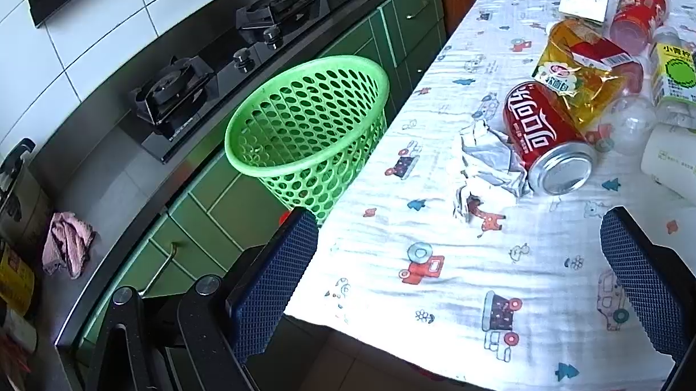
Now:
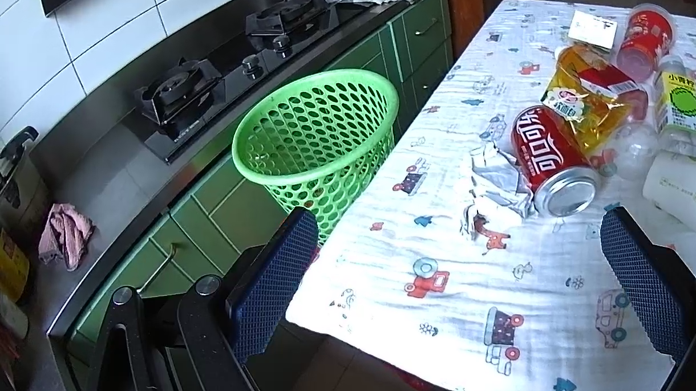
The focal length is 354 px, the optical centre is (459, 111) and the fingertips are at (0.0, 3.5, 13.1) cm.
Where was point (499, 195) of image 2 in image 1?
[492, 175]
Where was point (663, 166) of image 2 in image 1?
[661, 139]
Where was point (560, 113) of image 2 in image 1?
[552, 88]
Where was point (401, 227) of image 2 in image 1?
[394, 212]
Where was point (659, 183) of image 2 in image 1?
[657, 157]
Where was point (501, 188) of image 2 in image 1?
[493, 167]
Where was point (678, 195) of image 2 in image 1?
[678, 169]
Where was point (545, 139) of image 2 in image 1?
[537, 115]
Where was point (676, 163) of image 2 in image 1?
[674, 135]
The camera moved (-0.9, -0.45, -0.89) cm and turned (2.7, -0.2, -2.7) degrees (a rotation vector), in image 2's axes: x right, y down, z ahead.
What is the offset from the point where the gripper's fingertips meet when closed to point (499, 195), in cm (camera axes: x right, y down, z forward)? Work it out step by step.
Same point in image 1: (492, 175)
Lens distortion: small
Corrected for the turn = (492, 175) rotated by (-2.7, 0.2, 2.7) degrees = (490, 194)
Shift in x = 490 − 499 = -9 px, too small to triangulate
Depth by eye ≈ 29.4 cm
Right of the camera ≈ 3.5 cm
Down from the camera ≈ 7.2 cm
From the fingertips = (right, down, depth) − fingertips = (3.5, 7.2, 29.4) − (0.0, 3.5, 13.1) = (3.5, 3.7, 16.3) cm
Between the fingers? no
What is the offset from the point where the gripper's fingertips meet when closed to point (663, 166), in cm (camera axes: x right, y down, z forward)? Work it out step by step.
Same point in image 1: (661, 139)
Lens distortion: too large to triangulate
Depth by eye ≈ 28.6 cm
Right of the camera ≈ 18.9 cm
Down from the camera ≈ 5.1 cm
From the fingertips = (right, down, depth) − fingertips = (18.9, 5.1, 28.6) − (0.0, 3.5, 13.1) = (18.9, 1.6, 15.5) cm
Between the fingers? no
